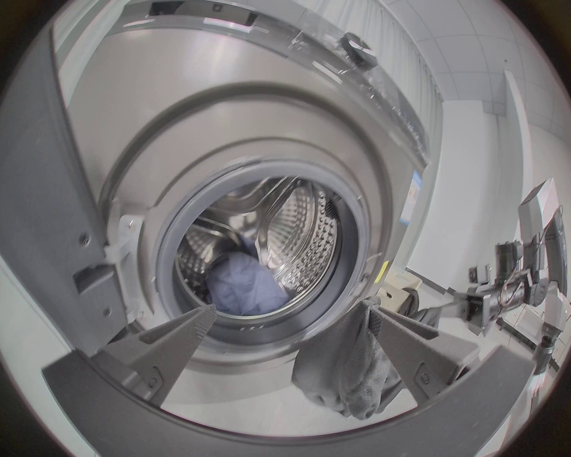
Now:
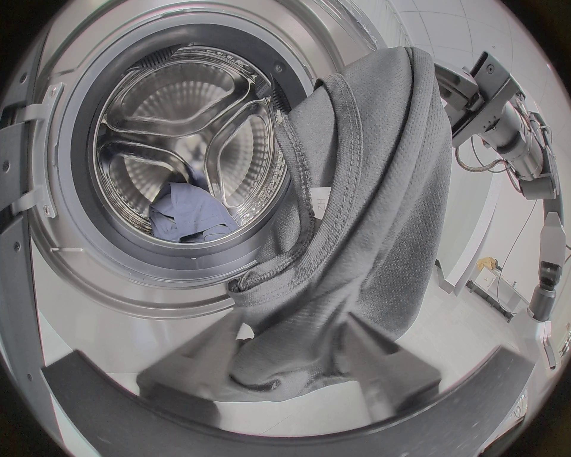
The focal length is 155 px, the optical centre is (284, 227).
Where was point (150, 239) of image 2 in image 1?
[222, 315]
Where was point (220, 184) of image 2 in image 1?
[267, 248]
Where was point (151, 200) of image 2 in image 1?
[205, 260]
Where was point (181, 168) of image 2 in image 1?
[233, 236]
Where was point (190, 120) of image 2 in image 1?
[244, 197]
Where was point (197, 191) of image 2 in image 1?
[253, 264]
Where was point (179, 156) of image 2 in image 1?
[233, 228]
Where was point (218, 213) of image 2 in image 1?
[271, 286]
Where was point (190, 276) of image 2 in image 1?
[256, 348]
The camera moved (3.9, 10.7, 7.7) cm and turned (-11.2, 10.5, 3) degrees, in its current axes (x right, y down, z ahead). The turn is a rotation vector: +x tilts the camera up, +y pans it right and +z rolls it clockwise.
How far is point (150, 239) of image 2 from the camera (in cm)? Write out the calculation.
Same point in image 1: (222, 315)
Lens distortion: too large to triangulate
Depth by eye ≈ 18.5 cm
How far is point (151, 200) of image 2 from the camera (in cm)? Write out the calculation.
Same point in image 1: (205, 260)
Lens distortion: too large to triangulate
Depth by eye ≈ 31.8 cm
